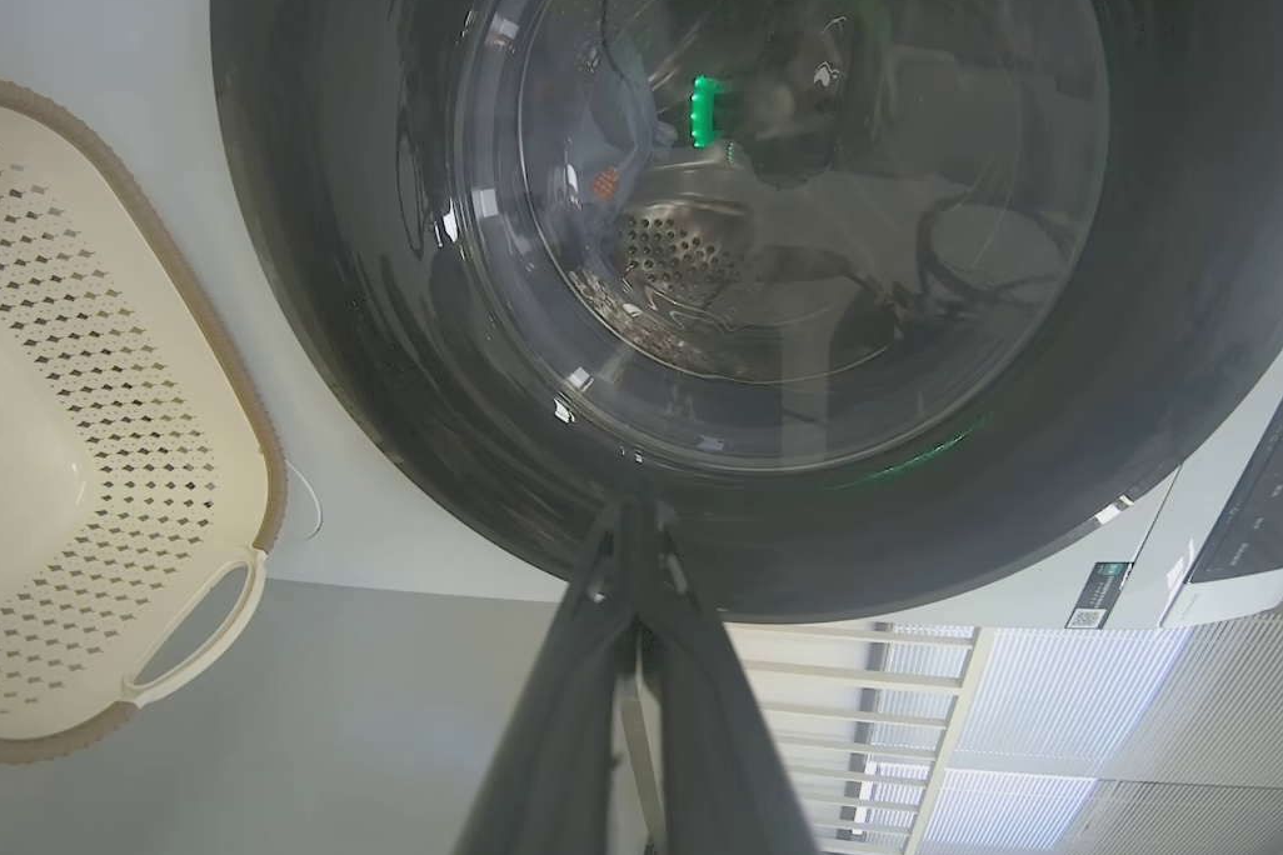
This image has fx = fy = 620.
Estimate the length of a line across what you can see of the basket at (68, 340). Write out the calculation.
Actual size ~ 30.6 cm
Edges: (68, 115), (68, 751)
Size in the image = 751 - 115 = 636 px
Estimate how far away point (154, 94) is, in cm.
29.8
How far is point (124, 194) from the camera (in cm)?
30.5
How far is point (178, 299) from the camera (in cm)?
34.3
